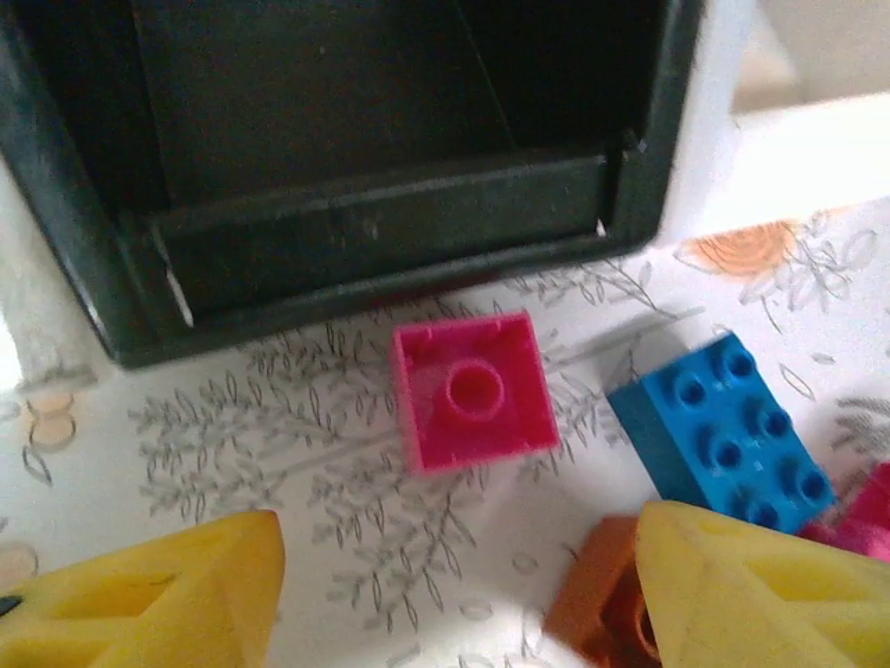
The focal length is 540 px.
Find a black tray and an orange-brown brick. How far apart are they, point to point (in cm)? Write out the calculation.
Black tray: pixel (376, 235), depth ≈ 10.6 cm
Orange-brown brick: pixel (607, 606), depth ≈ 11.6 cm
Gap in the image plane ≈ 9.2 cm
Depth gap = 11.6 - 10.6 = 1.0 cm
Total distance = √(gap in the image plane² + depth gap²) = √(9.2² + 1.0²) = 9.3 cm
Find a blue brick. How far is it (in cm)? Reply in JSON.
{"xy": [721, 439], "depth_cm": 12.6}
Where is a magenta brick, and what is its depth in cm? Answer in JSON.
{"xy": [469, 390], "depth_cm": 12.4}
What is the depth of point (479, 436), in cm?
12.0
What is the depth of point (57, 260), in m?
0.085
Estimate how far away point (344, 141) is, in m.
0.153
